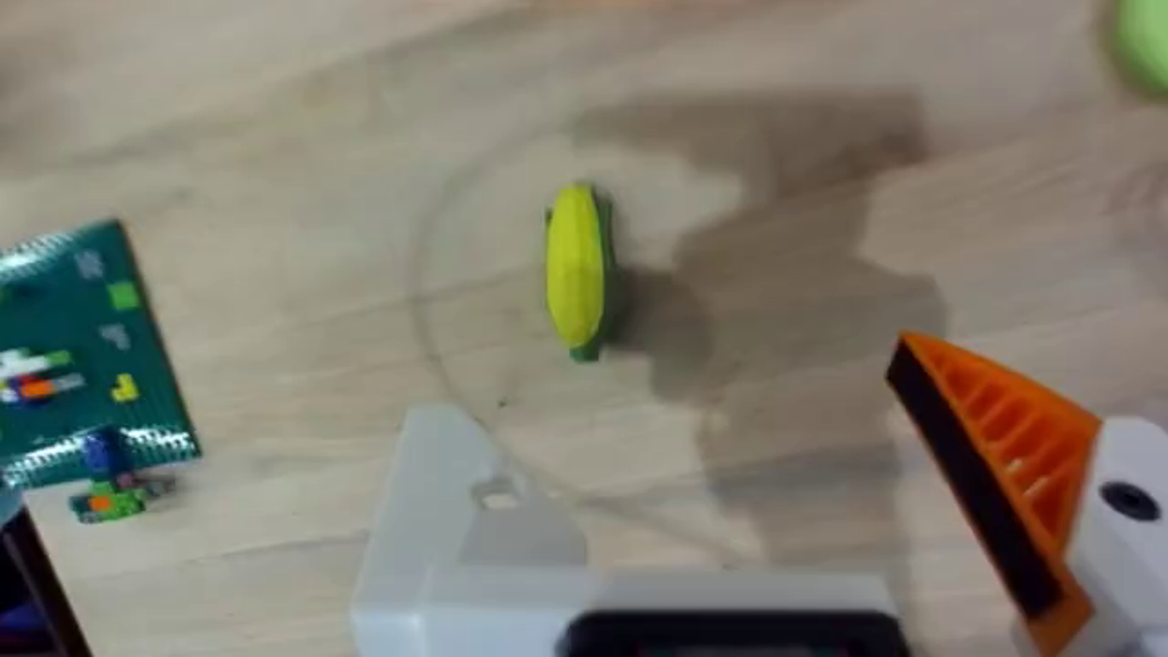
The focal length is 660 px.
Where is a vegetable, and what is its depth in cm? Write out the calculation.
Pixel: (575, 269)
Endpoints: (582, 183), (582, 362)
Apparent size = 362 - 183 = 179 px
Physical size ≈ 9.1 cm
Depth = focal length · physical size / apparent size = 660 · 9.1 / 179 = 33.6 cm
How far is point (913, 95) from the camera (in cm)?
32.4
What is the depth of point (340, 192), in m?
0.390
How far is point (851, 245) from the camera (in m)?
0.340
